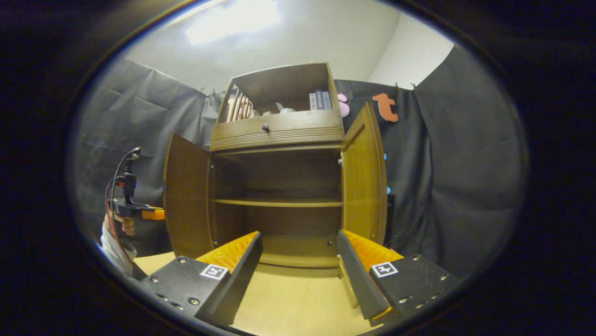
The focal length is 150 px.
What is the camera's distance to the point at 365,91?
0.918 m

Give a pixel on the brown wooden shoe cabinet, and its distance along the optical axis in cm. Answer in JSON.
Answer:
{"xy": [279, 135], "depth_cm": 50.4}

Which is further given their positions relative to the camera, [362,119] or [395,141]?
[395,141]

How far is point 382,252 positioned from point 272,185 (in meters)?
0.815

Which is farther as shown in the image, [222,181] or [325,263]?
[222,181]

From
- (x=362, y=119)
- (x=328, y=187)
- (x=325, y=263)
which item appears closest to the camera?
(x=362, y=119)

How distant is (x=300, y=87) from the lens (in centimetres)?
80.4

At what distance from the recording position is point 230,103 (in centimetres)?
93.0

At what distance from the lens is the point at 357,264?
0.081 metres

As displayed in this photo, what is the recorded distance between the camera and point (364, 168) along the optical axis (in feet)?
0.888

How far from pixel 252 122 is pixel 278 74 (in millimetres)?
438

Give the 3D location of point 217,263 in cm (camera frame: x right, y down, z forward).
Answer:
(-5.9, 7.5, 7.6)

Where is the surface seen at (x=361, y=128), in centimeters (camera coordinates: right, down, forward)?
(12.4, -9.9, 26.9)

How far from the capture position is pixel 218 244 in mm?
527

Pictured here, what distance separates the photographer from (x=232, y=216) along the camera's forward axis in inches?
27.50

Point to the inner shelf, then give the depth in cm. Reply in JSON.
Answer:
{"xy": [279, 202], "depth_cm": 54.2}

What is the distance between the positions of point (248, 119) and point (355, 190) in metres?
0.481

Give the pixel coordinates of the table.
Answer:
(288, 303)

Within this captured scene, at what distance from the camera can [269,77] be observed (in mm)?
695

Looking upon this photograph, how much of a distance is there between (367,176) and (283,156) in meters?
0.445
